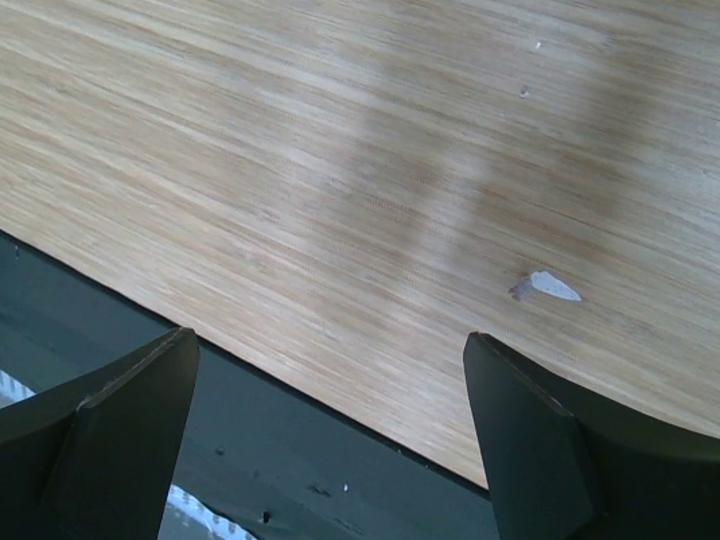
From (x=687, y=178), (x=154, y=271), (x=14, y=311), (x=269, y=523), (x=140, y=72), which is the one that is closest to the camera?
(x=687, y=178)

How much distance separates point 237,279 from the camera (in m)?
0.225

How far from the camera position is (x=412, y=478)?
8.87 inches

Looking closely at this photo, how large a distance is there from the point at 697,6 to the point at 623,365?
103 mm

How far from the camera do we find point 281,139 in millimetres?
192

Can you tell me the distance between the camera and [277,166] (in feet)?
0.645

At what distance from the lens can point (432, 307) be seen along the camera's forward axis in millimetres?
192

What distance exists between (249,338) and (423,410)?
8.3 centimetres

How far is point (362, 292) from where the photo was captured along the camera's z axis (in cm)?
20.2

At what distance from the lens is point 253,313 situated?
0.228m

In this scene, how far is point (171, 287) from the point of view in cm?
24.4

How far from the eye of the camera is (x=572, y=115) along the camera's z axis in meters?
0.152

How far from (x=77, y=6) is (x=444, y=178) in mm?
163

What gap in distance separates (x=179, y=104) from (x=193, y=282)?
0.078 meters

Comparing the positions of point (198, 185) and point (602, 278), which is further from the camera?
point (198, 185)

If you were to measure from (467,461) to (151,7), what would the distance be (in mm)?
213

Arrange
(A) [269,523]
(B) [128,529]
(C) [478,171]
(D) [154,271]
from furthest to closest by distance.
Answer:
(A) [269,523]
(D) [154,271]
(C) [478,171]
(B) [128,529]

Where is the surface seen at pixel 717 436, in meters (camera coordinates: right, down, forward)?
(0.113, 0.053, 0.168)

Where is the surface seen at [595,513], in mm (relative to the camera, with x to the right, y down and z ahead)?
(34, 35, 76)

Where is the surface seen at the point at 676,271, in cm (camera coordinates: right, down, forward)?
(9.2, 0.0, 15.6)

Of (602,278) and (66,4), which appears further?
(66,4)

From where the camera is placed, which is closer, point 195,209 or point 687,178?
point 687,178

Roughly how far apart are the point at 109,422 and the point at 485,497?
169mm
